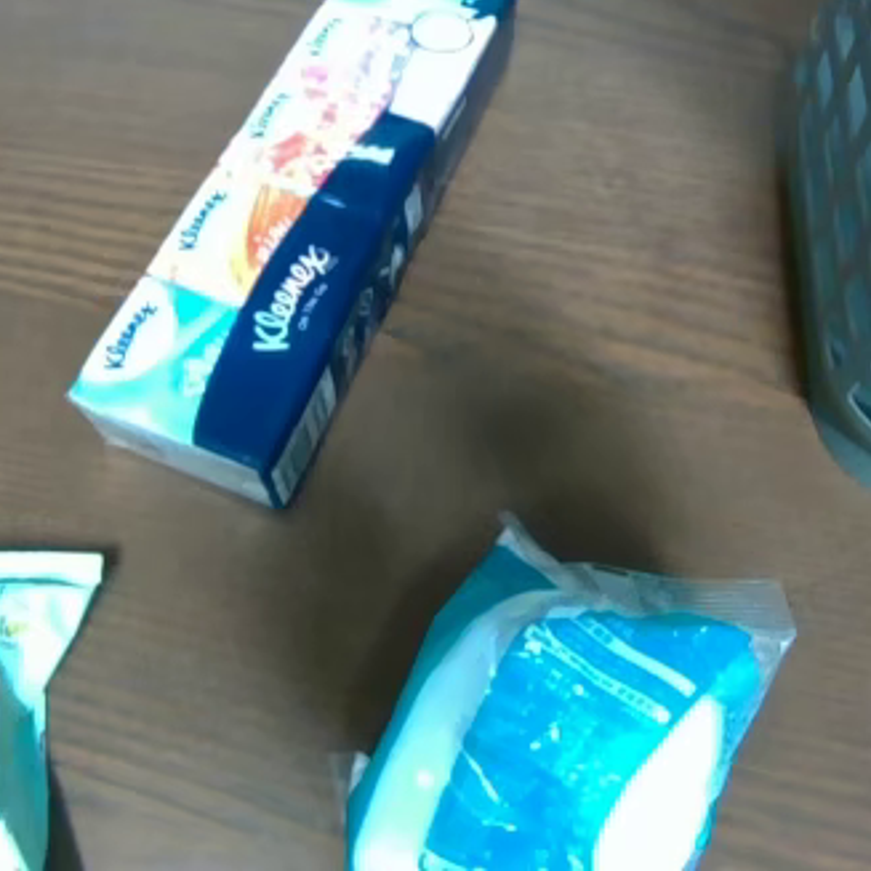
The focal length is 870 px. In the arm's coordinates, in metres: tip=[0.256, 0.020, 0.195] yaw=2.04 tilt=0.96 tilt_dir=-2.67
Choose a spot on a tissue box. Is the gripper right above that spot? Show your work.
Tissue box: at (222, 363)
Going straight down, the gripper lands at: (386, 798)
Gap right in the image ≈ -0.057 m
Gap up in the image ≈ 0.132 m
Image right, in the arm's axes = (cos(yaw), sin(yaw)) = (cos(2.04), sin(2.04)) = (-0.452, 0.892)
Image up, in the arm's axes = (-sin(yaw), cos(yaw)) = (-0.892, -0.452)
Move = gap right * image right + gap up * image up = -0.057 * (-0.452, 0.892) + 0.132 * (-0.892, -0.452) = (-0.092, -0.111) m
New position = tip + move = (0.256, 0.020) + (-0.092, -0.111) = (0.164, -0.091) m
Length of the move = sqrt((-0.092)^2 + (-0.111)^2) = 0.144 m
Lined up (within 0.02 m)? 0.144 >= 0.02, so no
